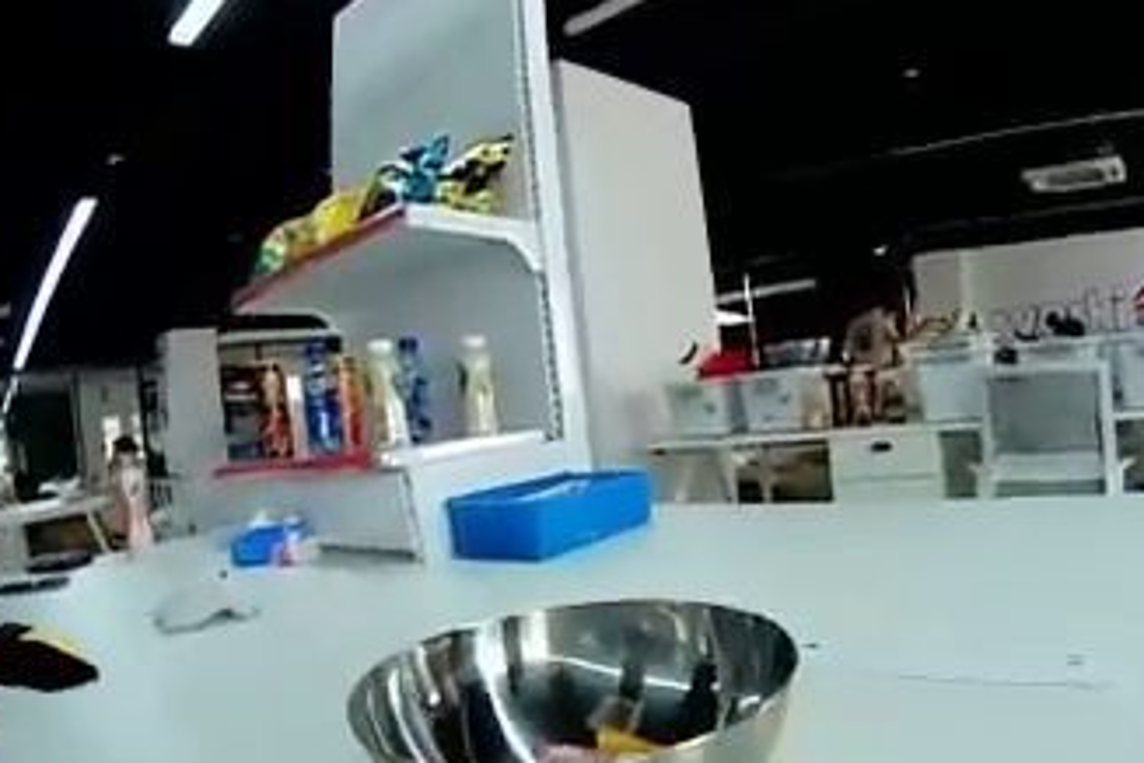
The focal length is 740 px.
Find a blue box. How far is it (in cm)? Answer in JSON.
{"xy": [537, 519], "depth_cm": 97.4}
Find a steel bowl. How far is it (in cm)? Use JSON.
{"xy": [662, 694], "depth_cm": 35.3}
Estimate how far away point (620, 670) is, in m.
0.37
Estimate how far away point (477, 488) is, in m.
1.14
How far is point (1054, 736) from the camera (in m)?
0.33
